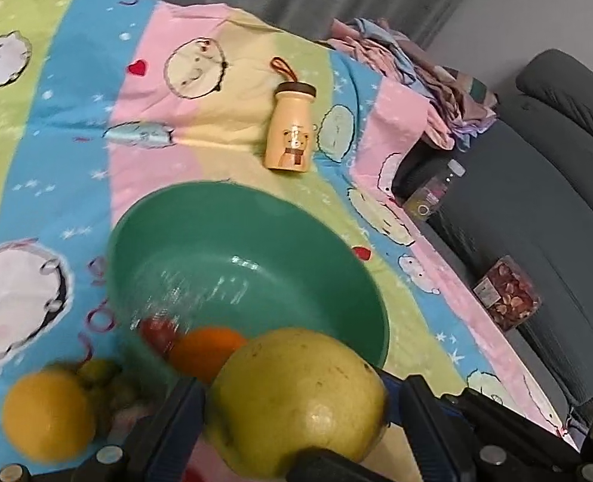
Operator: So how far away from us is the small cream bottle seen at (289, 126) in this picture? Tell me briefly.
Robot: 0.528 m.
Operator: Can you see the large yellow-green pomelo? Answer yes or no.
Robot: Yes.
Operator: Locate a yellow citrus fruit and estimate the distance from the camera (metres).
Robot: (46, 416), 0.137 m
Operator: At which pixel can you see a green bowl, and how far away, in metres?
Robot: (248, 258), 0.343 m
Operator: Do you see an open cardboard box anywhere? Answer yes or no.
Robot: No.
